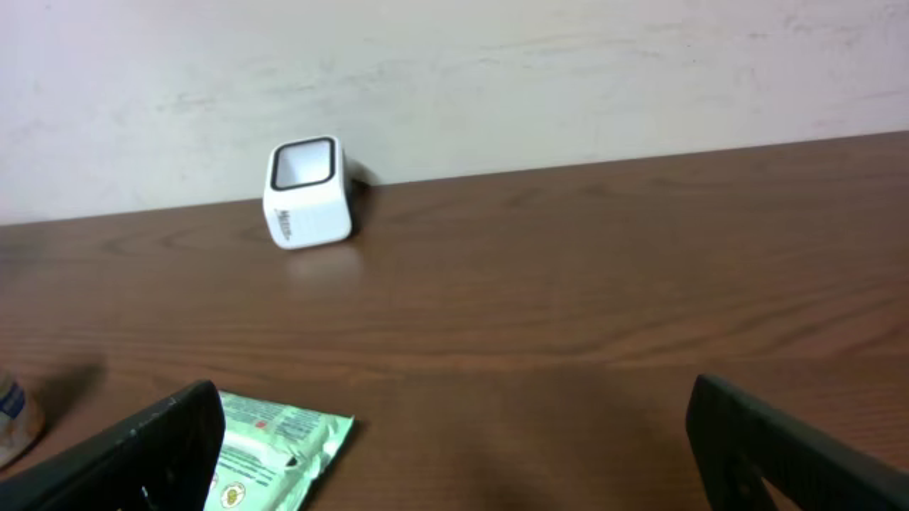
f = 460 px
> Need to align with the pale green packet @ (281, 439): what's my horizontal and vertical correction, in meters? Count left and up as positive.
[+0.095, -0.130]
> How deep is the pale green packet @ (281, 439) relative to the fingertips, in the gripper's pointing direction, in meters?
0.118
